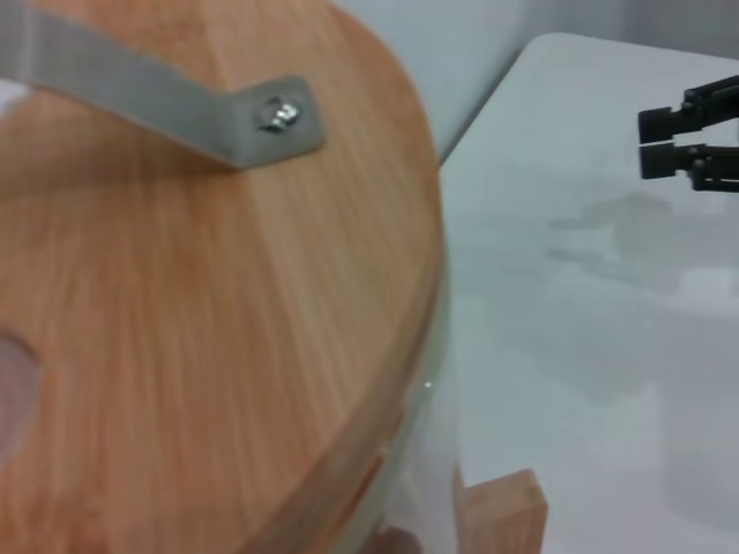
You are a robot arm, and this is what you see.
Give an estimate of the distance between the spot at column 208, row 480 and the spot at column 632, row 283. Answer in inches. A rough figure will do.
16 inches
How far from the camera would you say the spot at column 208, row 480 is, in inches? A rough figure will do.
3 inches
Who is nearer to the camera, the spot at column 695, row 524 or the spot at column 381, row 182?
the spot at column 381, row 182
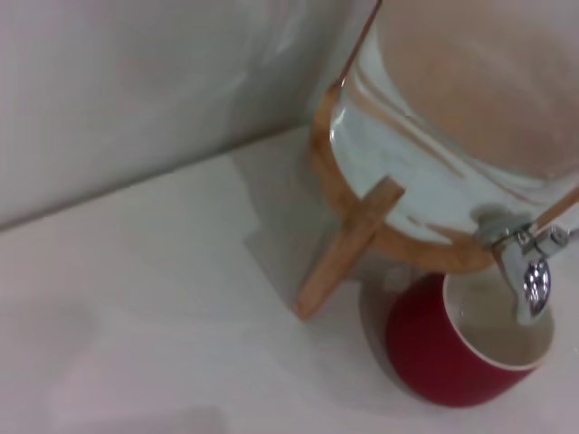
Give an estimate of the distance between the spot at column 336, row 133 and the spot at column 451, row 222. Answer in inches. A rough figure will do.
4 inches
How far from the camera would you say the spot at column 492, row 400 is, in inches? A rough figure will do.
16 inches
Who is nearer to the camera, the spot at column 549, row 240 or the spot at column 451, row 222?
the spot at column 549, row 240
